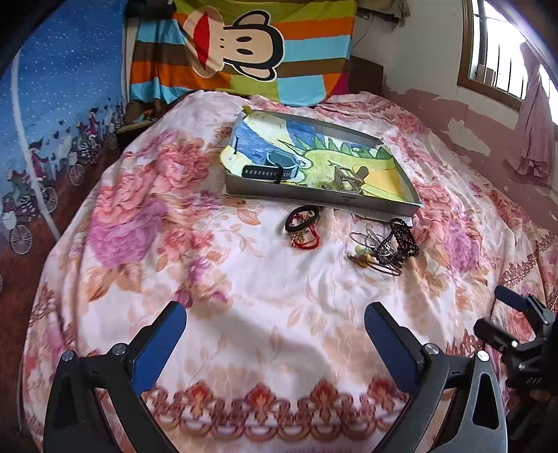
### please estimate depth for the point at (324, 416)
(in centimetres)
11 cm

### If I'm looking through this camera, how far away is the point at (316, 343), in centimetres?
17 cm

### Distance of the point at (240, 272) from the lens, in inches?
9 in

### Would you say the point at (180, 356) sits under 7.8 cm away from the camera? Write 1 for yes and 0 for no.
0

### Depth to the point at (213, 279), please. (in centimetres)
20 cm

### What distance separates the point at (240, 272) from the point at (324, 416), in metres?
0.16 m

